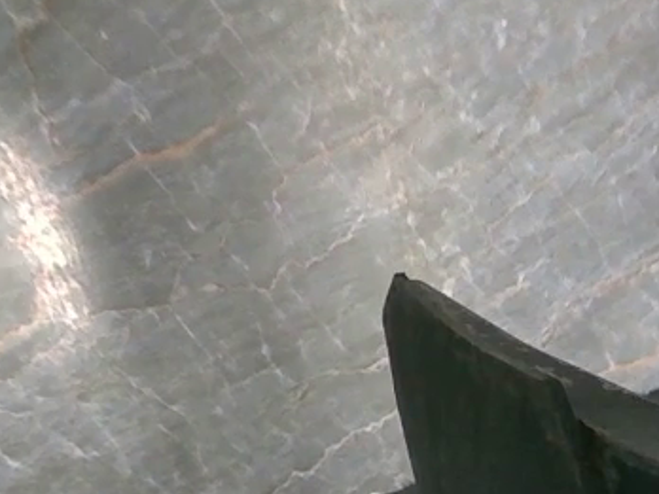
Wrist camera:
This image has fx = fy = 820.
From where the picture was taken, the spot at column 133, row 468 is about 0.334 meters away.
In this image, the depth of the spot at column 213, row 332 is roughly 0.323 meters.
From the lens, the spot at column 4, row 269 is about 0.289 meters away.
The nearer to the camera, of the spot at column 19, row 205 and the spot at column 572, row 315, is the spot at column 19, row 205.
